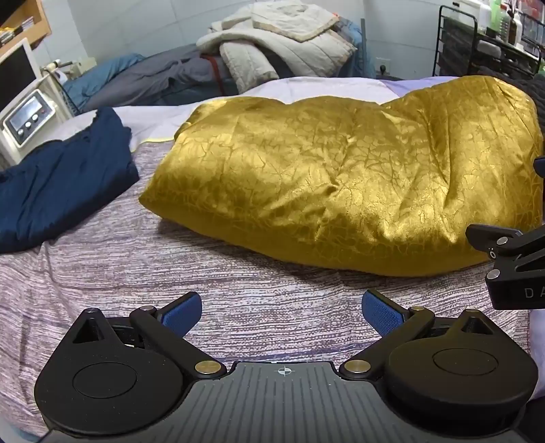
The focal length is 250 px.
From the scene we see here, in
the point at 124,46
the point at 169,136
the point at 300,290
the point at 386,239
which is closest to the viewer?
the point at 386,239

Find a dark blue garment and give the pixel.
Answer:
(58, 184)

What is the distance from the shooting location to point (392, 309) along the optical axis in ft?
0.338

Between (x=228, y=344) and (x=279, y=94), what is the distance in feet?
1.547

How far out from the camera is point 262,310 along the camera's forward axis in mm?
218

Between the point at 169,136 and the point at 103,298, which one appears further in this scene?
the point at 169,136

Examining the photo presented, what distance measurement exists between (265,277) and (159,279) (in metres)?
0.118

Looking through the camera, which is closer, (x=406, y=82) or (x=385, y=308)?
(x=385, y=308)

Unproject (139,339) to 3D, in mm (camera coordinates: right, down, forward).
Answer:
(-58, 45, 85)

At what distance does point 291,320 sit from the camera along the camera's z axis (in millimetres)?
209

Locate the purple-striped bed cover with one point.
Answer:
(170, 273)

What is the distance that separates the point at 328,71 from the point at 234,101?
0.523m

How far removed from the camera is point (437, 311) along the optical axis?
186mm

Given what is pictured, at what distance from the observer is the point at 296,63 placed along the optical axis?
64.2 centimetres

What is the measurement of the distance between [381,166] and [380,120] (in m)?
0.082

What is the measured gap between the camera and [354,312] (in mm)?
205

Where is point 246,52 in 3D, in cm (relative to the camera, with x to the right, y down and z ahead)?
(-11.4, -56.0, 65.8)

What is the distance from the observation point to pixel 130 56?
1.302 metres

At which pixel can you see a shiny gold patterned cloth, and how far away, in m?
(334,177), 0.208 m

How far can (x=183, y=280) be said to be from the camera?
0.245m
